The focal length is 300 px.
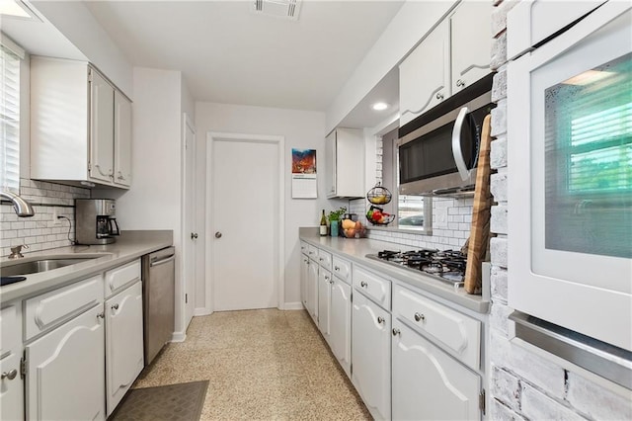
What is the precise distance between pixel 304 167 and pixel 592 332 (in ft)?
10.9

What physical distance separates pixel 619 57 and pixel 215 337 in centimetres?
307

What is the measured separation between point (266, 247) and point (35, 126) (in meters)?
2.37

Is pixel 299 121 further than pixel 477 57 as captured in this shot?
Yes

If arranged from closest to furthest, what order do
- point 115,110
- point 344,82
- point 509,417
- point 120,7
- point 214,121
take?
1. point 509,417
2. point 120,7
3. point 115,110
4. point 344,82
5. point 214,121

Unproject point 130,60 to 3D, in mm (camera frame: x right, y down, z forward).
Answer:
(-1594, -1288, 2541)

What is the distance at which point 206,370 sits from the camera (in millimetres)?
2191

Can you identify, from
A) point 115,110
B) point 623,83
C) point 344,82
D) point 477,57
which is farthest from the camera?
point 344,82

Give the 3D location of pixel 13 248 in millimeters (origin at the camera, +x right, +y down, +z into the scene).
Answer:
(-1610, 202, 1570)

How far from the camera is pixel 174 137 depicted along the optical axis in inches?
106

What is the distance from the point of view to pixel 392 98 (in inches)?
94.6

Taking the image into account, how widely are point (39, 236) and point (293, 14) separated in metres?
2.20

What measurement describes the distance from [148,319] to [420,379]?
1827 mm

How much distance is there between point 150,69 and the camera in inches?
105

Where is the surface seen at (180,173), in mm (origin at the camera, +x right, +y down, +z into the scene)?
(-1235, -337, 2686)

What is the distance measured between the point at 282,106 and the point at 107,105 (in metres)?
1.84

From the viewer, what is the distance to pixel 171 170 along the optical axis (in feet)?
8.79

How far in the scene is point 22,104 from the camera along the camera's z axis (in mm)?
1810

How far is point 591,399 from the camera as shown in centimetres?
52

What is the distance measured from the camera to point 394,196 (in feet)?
9.25

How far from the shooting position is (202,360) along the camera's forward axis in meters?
2.34

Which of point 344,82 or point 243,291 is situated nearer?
point 344,82

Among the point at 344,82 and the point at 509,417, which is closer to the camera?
the point at 509,417
